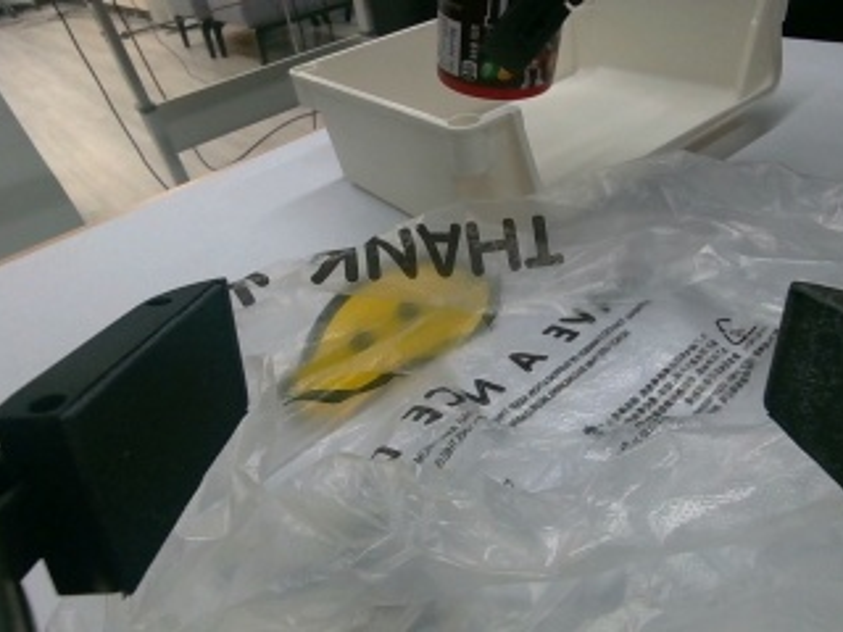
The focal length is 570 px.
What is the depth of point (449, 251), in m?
0.276
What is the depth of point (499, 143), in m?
0.274
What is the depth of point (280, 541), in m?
0.153
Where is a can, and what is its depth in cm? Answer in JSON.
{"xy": [472, 75], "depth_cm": 28.6}
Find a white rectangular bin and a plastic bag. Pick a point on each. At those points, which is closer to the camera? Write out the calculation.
White rectangular bin: at (670, 61), depth ~ 45.3 cm
Plastic bag: at (509, 464), depth ~ 20.7 cm
Compare the depths: 20.7 < 45.3
Answer: plastic bag
